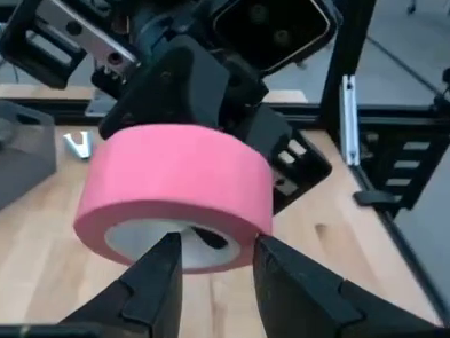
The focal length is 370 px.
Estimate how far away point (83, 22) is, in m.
0.152
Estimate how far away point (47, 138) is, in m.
0.532
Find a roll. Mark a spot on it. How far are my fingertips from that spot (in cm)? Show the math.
Where the fingertips would meet: at (214, 245), depth ≈ 11.0 cm
Roll: at (179, 180), depth ≈ 9.1 cm
Ahead = object depth - fingertip depth = 9.1 - 11.0 = -1.9 cm
Right of the fingertips ≈ -1.0 cm
Down from the fingertips ≈ -1.9 cm
Total distance = sqrt(ahead^2 + right^2 + down^2) = sqrt((-1.9)^2 + (-1.0)^2 + (-1.9)^2) = 2.9 cm
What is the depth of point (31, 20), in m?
0.155
